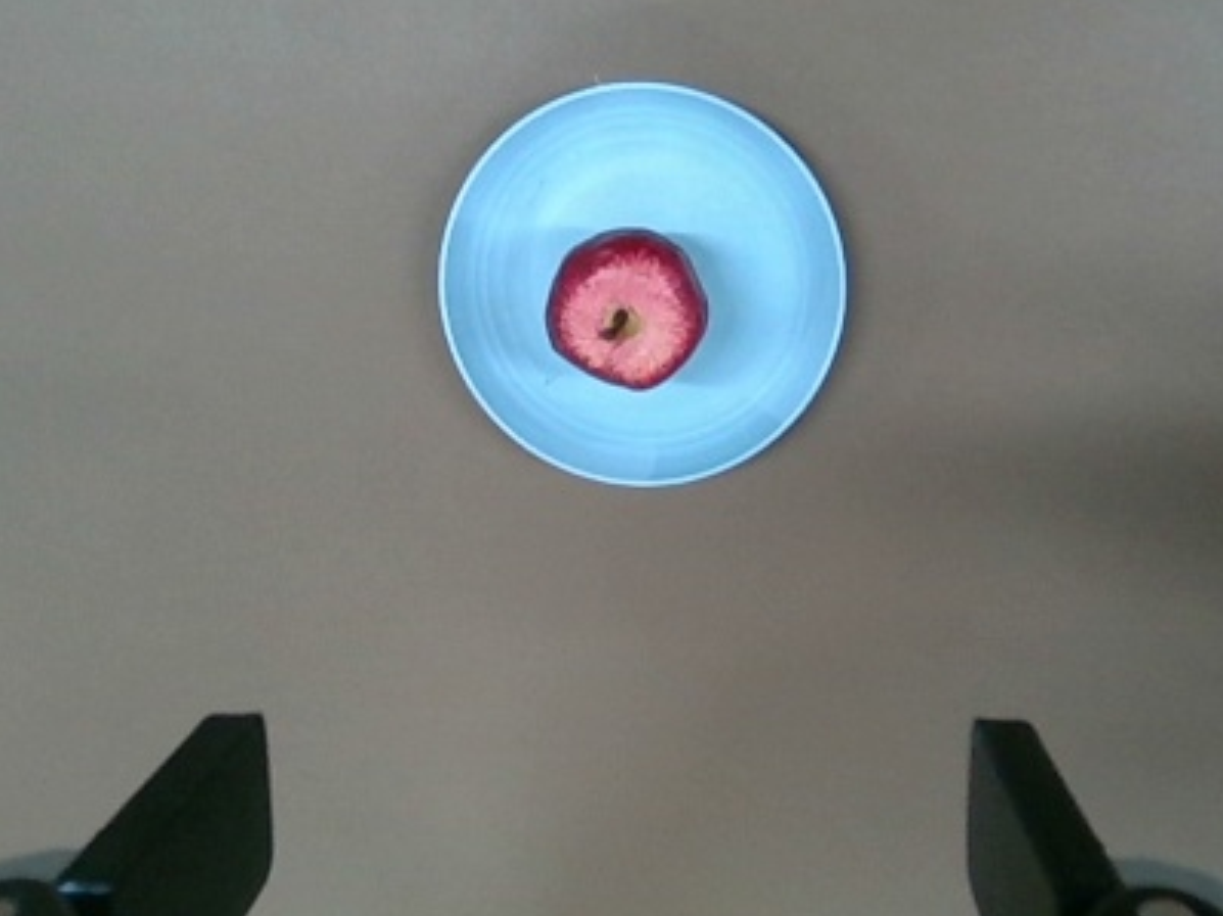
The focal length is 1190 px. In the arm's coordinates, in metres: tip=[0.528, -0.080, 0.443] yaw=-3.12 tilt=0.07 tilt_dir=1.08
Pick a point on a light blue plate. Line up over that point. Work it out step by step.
Light blue plate: pixel (660, 157)
Spot straight below the gripper: (701, 350)
Error right in the image ≈ -0.020 m
Error up in the image ≈ 0.086 m
Image right, in the arm's axes = (cos(yaw), sin(yaw)) = (cos(-3.12), sin(-3.12)) = (-1.000, -0.022)
Image up, in the arm's axes = (-sin(yaw), cos(yaw)) = (0.022, -1.000)
Move = error right * image right + error up * image up = -0.020 * (-1.000, -0.022) + 0.086 * (0.022, -1.000) = (0.022, -0.086) m
Goal = tip + move = (0.528, -0.080) + (0.022, -0.086) = (0.550, -0.166) m
Length of the move = sqrt(0.022^2 + (-0.086)^2) = 0.089 m
Lined up to begin with (within 0.02 m)? 0.089 >= 0.02, so no
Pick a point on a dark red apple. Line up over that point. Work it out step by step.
Dark red apple: pixel (626, 298)
Spot straight below the gripper: (701, 350)
Error right in the image ≈ -0.031 m
Error up in the image ≈ 0.026 m
Image right, in the arm's axes = (cos(yaw), sin(yaw)) = (cos(-3.12), sin(-3.12)) = (-1.000, -0.022)
Image up, in the arm's axes = (-sin(yaw), cos(yaw)) = (0.022, -1.000)
Move = error right * image right + error up * image up = -0.031 * (-1.000, -0.022) + 0.026 * (0.022, -1.000) = (0.032, -0.025) m
Goal = tip + move = (0.528, -0.080) + (0.032, -0.025) = (0.560, -0.105) m
Length of the move = sqrt(0.032^2 + (-0.025)^2) = 0.041 m
Lined up to begin with (within 0.02 m)? 0.041 >= 0.02, so no
